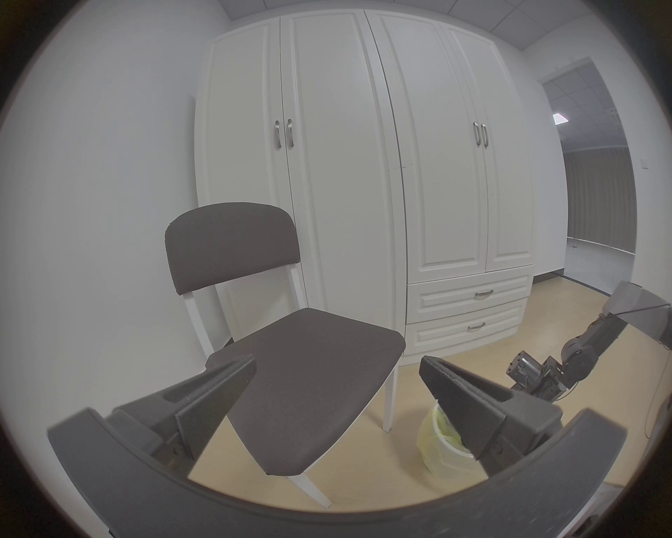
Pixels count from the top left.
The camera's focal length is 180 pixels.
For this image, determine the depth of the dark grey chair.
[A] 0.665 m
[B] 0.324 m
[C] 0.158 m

B

